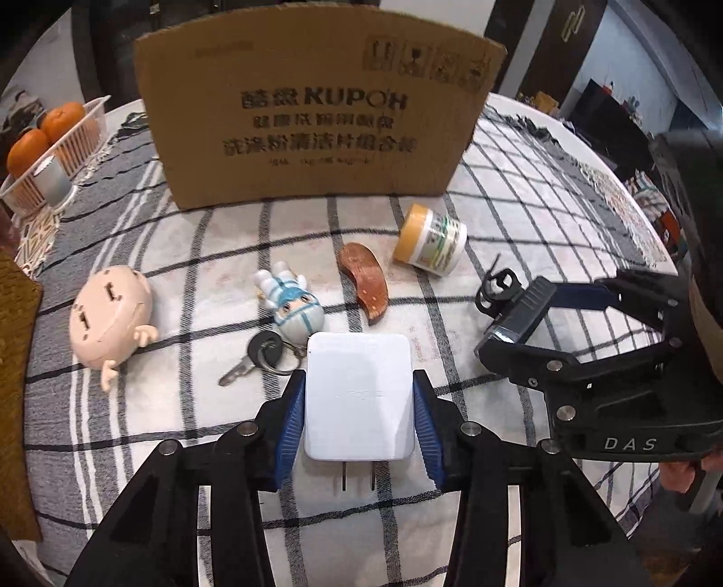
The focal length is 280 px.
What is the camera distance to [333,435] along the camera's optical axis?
0.10 m

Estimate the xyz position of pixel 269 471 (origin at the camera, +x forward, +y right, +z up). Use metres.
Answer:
(0.064, -0.024, -0.045)

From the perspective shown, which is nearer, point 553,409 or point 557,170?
point 553,409

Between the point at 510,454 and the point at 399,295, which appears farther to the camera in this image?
the point at 399,295

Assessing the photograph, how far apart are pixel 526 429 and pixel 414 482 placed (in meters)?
0.08

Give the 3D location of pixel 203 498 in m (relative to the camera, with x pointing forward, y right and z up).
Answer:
(0.105, -0.083, -0.102)

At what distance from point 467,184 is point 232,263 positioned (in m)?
0.23

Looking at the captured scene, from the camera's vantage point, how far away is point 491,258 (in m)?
0.21

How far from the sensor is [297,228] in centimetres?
19.4

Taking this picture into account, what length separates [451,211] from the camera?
0.23 m

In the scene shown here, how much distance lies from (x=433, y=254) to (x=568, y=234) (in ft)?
0.75

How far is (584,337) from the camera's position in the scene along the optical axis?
0.19 m

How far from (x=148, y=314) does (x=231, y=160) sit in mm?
115

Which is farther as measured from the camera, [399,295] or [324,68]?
[399,295]

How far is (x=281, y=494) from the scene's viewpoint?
0.379ft

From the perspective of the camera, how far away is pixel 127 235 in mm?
172

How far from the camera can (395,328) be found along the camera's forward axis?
6.62 inches
